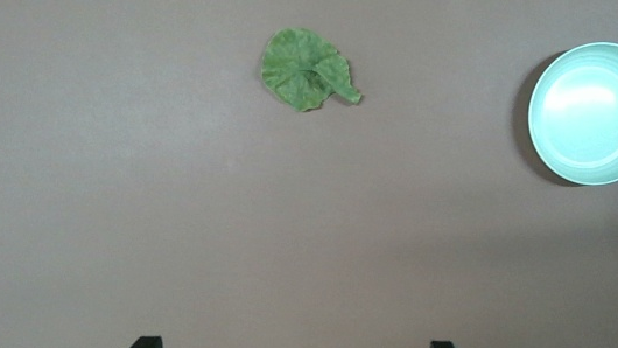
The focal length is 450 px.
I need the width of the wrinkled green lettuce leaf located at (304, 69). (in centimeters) 12.1 centimeters.
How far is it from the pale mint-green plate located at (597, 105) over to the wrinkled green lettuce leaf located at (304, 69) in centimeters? 42.6 centimeters.
